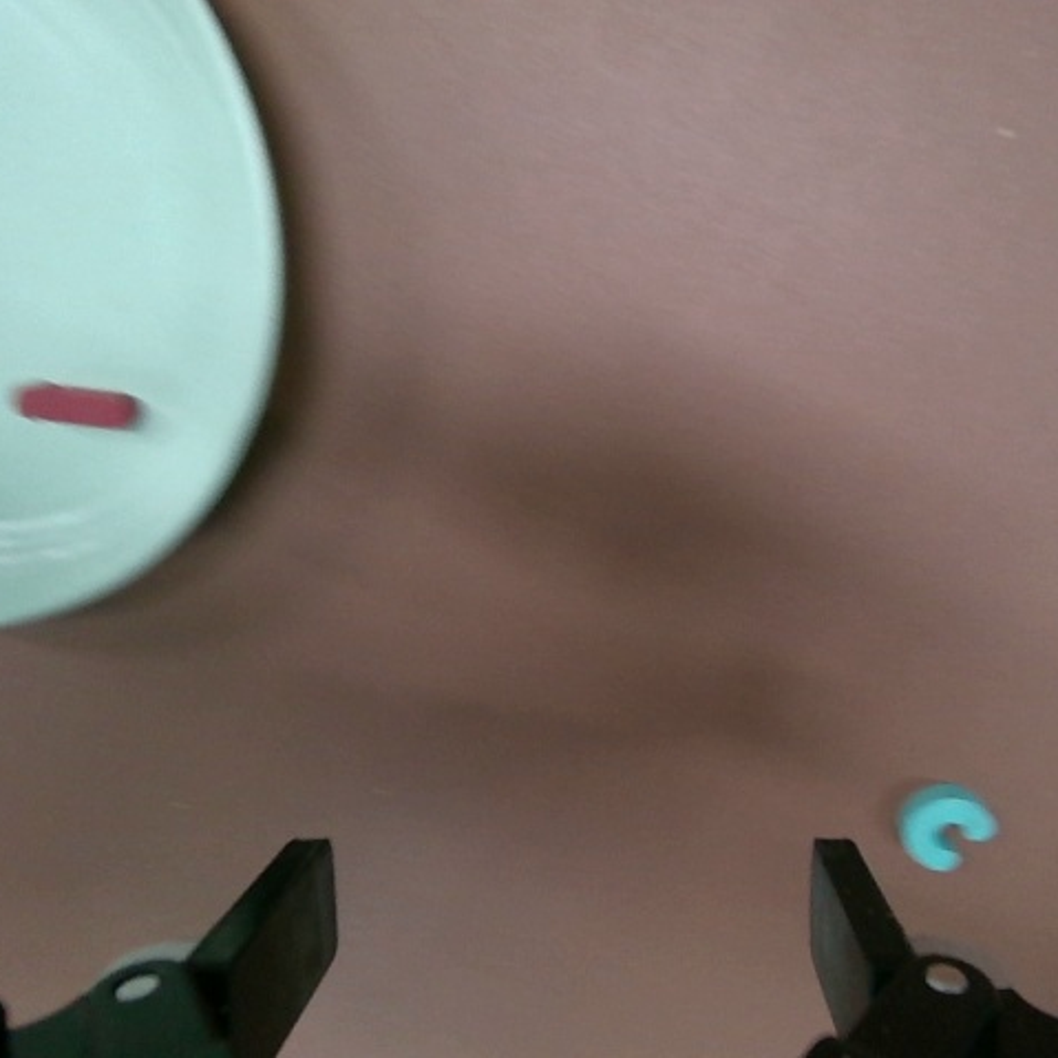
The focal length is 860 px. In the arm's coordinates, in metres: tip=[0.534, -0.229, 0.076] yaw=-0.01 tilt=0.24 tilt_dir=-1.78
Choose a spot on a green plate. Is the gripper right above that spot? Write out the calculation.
Green plate: at (98, 230)
Spot straight below the gripper: (604, 662)
Error right in the image: about -0.122 m
Error up in the image: about 0.119 m
Image right, in the arm's axes = (cos(yaw), sin(yaw)) = (cos(-0.01), sin(-0.01)) = (1.000, -0.010)
Image up, in the arm's axes = (-sin(yaw), cos(yaw)) = (0.010, 1.000)
Move = error right * image right + error up * image up = -0.122 * (1.000, -0.010) + 0.119 * (0.010, 1.000) = (-0.121, 0.120) m
Goal = tip + move = (0.534, -0.229) + (-0.121, 0.120) = (0.413, -0.109) m
Distance to move = sqrt((-0.121)^2 + 0.120^2) = 0.170 m
Lined up (within 0.02 m)? 0.170 >= 0.02, so no
